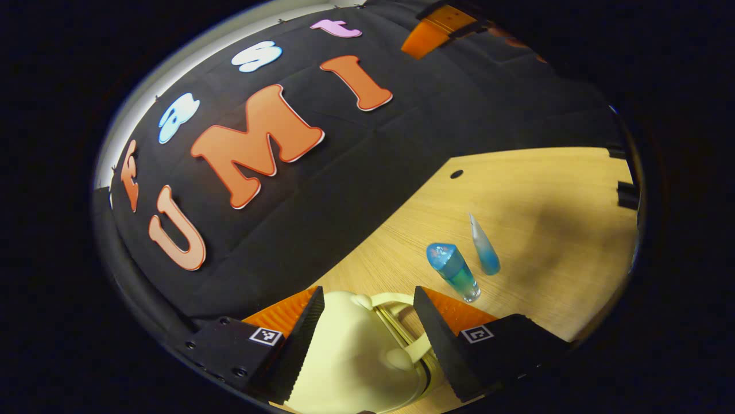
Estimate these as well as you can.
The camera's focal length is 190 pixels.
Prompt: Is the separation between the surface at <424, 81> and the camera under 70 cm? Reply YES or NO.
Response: YES

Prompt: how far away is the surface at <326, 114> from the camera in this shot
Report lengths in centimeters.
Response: I'd estimate 53.0 cm.

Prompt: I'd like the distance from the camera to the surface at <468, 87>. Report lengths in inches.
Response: Somewhere near 16.5 in.

